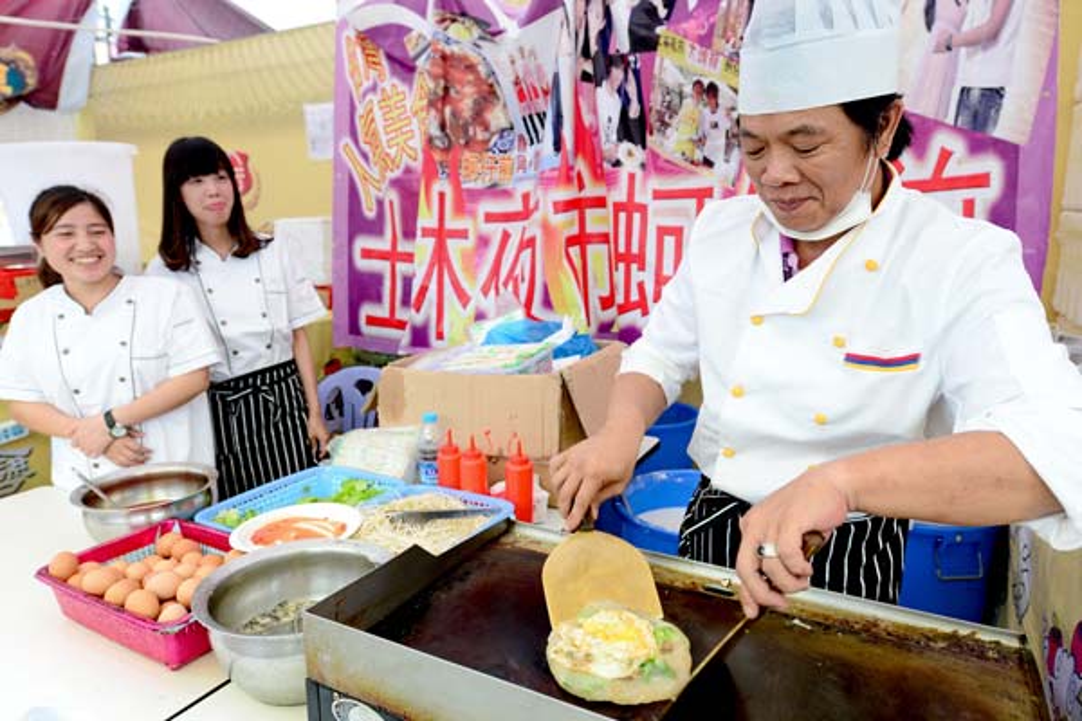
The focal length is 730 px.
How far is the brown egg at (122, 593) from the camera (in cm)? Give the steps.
Opposite edges: (131, 579), (110, 604)
True span ≈ 6.4 cm
Span in the image = √((131 − 110)² + (604 − 579)²) = 33 px
Distance = focal length × true span / span in the image = 730 × 6.4 / 33 = 141.6 cm
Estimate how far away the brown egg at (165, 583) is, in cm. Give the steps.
Opposite edges: (144, 581), (183, 581)
True span ≈ 7.7 cm
Span in the image = 183 − 144 = 39 px
Distance = focal length × true span / span in the image = 730 × 7.7 / 39 = 144.1 cm
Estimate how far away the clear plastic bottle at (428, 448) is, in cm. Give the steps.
Opposite edges: (432, 411), (425, 484)
True span ≈ 22.6 cm
Span in the image = √((432 − 425)² + (484 − 411)²) = 73 px
Distance = focal length × true span / span in the image = 730 × 22.6 / 73 = 226.0 cm
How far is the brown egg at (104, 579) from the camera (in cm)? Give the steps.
Opposite edges: (86, 592), (116, 567)
True span ≈ 7.9 cm
Span in the image = √((116 − 86)² + (592 − 567)²) = 39 px
Distance = focal length × true span / span in the image = 730 × 7.9 / 39 = 147.9 cm
